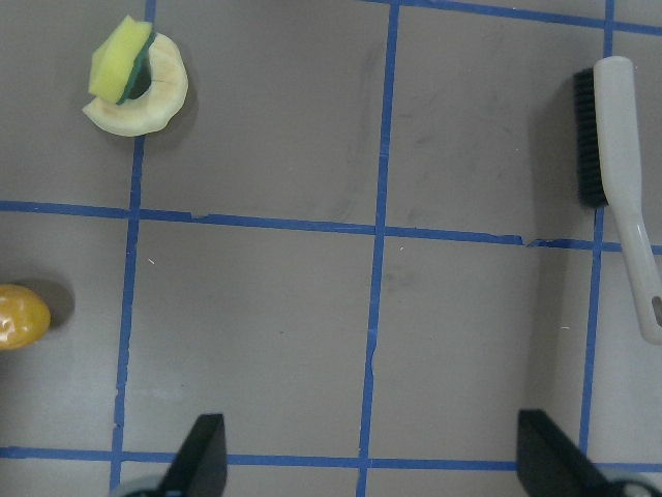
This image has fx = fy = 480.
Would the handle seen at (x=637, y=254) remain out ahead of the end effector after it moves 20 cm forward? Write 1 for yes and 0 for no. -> 1
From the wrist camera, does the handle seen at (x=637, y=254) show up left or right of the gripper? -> right
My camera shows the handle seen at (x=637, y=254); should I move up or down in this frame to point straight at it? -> up
